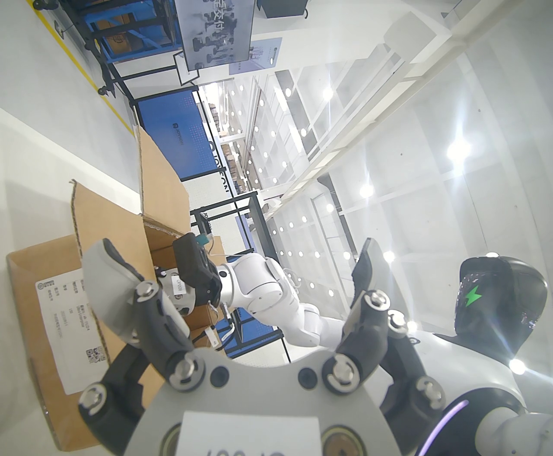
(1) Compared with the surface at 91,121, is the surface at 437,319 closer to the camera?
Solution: no
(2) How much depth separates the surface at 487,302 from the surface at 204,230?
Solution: 2.2 ft
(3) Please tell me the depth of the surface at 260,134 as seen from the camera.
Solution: 20.8 ft
